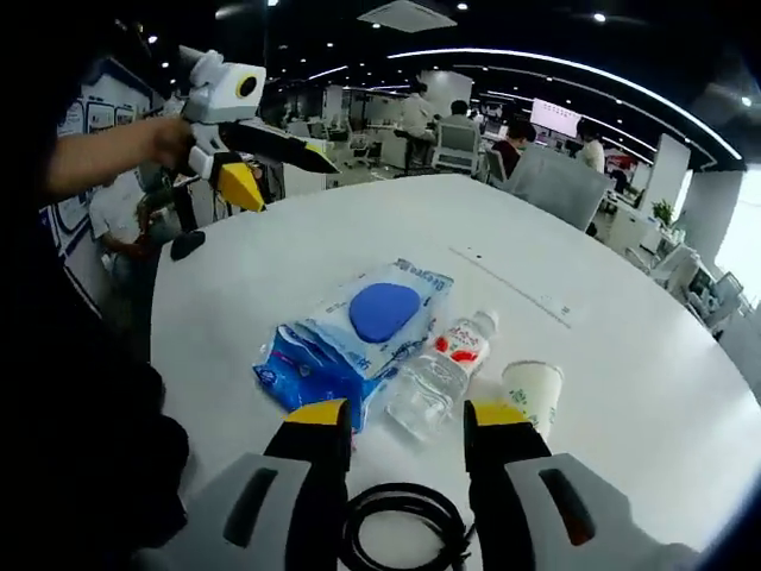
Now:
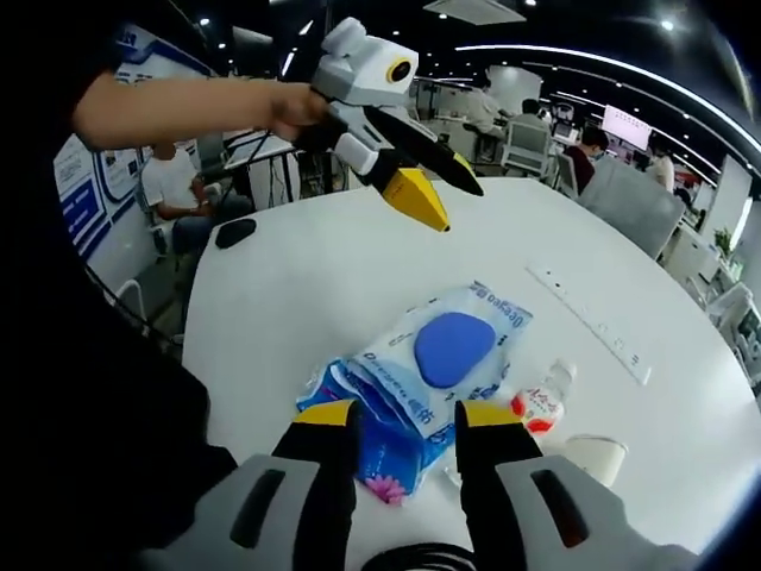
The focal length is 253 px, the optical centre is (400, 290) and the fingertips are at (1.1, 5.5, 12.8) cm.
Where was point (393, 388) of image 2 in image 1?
[333, 343]
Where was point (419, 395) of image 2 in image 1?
[356, 348]
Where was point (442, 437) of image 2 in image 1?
[381, 379]
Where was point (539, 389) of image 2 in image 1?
[459, 328]
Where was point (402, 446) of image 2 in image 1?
[345, 387]
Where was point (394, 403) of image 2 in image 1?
[335, 355]
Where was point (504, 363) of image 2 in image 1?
[430, 319]
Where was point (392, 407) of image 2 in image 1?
[334, 359]
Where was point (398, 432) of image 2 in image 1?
[340, 375]
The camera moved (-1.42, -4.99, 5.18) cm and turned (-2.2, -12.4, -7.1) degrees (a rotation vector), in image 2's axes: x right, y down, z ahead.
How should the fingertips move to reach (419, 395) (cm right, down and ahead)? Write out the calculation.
Same point in image 1: (356, 348)
Lens distortion: too large to triangulate
Estimated depth ~ 23.0 cm
Right of the camera ~ 1.8 cm
Down from the camera ~ 10.2 cm
From the fingertips = (right, down, depth) - fingertips = (1.8, 10.2, 23.0) - (1.1, 5.5, 12.8) = (0.7, 4.7, 10.2) cm
Would the fingertips close on that exact spot? no
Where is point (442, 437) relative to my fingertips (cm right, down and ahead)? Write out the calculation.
Same point in image 1: (381, 379)
Lens distortion: too large to triangulate
Estimated depth ~ 18.4 cm
Right of the camera ~ 3.5 cm
Down from the camera ~ 12.3 cm
From the fingertips = (right, down, depth) - fingertips = (3.5, 12.3, 18.4) - (1.1, 5.5, 12.8) = (2.4, 6.8, 5.6) cm
Would the fingertips close on that exact spot? no
